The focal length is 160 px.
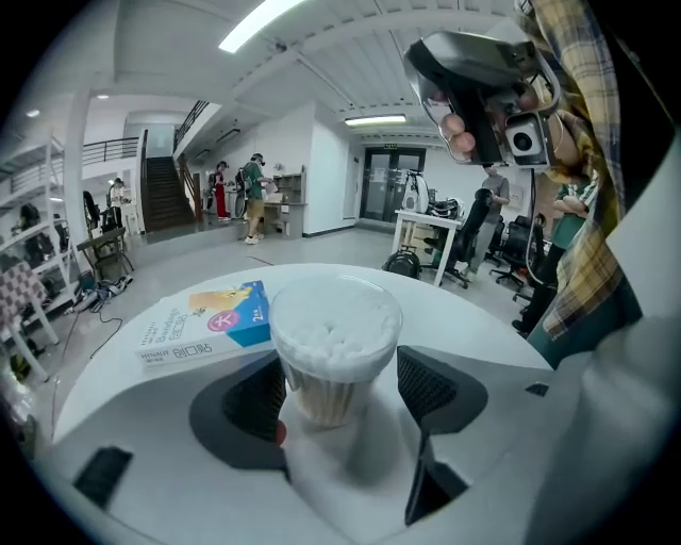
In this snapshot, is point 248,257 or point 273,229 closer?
point 248,257

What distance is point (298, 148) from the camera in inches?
108.91

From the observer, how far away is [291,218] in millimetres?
2969

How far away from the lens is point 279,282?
0.794 feet

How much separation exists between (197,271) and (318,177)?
2835 mm

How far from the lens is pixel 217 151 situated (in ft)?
12.426

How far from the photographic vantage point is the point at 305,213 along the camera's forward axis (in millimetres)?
3200

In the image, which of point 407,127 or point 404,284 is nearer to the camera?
point 404,284

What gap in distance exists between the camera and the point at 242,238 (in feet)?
9.665

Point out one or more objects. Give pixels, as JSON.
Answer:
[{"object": "cotton swab container", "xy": [335, 324]}]

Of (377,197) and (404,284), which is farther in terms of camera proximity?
(377,197)

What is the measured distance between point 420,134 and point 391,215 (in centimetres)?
260.4

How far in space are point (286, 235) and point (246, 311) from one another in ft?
10.893

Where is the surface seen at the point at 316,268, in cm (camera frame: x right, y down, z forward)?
(-4.7, -0.5, 28.8)

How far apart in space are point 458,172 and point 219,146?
7377mm

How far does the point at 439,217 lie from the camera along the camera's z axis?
1335mm

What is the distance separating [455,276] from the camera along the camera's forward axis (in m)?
1.806

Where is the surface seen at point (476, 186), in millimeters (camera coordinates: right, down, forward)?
(3708, -2359, 3394)
